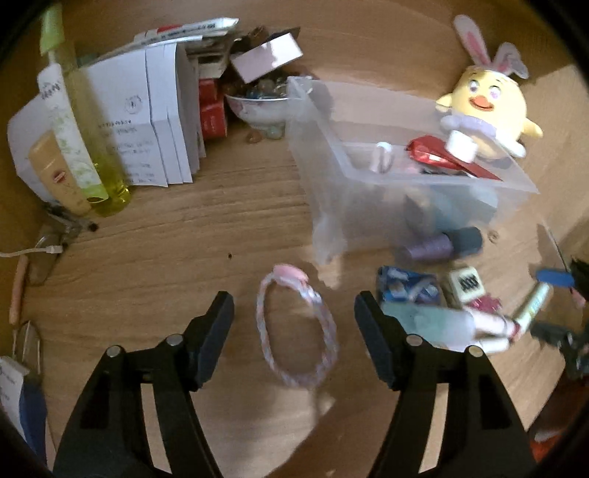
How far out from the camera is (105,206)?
158 mm

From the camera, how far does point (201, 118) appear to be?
0.642ft

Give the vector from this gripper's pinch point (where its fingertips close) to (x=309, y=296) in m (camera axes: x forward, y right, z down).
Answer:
(0.005, 0.009, 0.001)

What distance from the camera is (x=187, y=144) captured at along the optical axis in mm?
166

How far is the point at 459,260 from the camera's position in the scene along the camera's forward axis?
0.536 feet

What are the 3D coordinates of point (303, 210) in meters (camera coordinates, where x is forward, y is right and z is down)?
(0.183, 0.008, -0.022)

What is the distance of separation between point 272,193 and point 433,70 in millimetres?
387

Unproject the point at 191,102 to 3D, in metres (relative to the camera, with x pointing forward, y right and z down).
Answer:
(0.158, -0.091, -0.119)

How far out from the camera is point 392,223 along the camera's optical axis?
0.439 feet

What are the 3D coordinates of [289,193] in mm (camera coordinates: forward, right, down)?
(194, -4, -39)

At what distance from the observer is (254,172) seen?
0.681ft

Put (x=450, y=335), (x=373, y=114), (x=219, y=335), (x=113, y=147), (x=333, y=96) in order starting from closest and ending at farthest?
(x=219, y=335)
(x=450, y=335)
(x=113, y=147)
(x=333, y=96)
(x=373, y=114)

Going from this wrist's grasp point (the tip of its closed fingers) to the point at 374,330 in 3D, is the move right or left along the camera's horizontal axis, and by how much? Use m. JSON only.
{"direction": "right", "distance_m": 0.033}

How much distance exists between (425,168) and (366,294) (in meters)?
0.212

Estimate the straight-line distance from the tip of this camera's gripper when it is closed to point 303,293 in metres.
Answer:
0.008

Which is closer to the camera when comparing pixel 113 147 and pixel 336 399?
pixel 336 399

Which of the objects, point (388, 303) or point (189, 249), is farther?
point (189, 249)

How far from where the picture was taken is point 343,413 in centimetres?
9.8

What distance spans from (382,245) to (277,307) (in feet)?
0.294

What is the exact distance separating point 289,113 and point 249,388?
23.1 centimetres

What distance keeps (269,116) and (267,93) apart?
0.028 m

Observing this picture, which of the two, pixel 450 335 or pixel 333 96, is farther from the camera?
pixel 333 96

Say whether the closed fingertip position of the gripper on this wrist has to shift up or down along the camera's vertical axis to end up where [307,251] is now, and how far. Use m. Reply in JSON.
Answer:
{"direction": "up", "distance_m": 0.025}

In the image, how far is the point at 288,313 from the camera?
133 millimetres

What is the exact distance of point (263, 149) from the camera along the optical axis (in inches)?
9.15

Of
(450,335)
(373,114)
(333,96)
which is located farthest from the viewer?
(373,114)

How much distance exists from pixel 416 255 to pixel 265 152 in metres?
0.179
